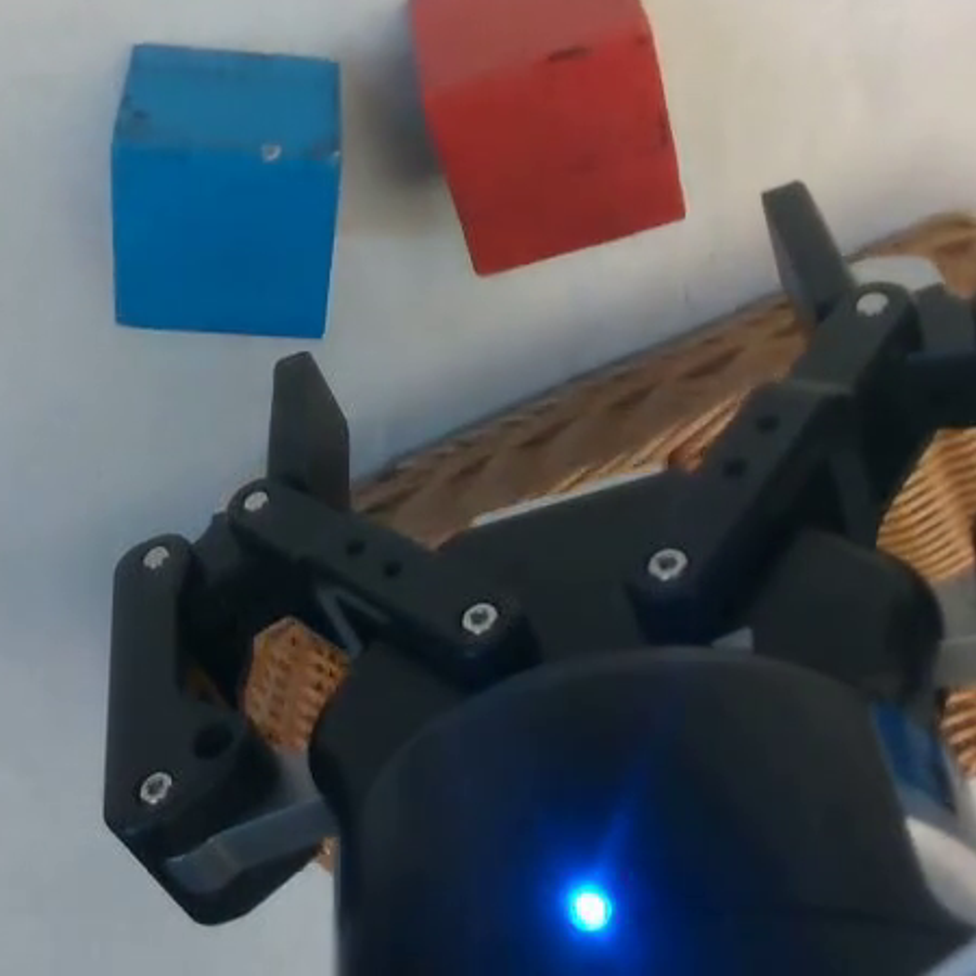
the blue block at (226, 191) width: 4.9cm
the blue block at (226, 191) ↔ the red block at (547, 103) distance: 7.1cm
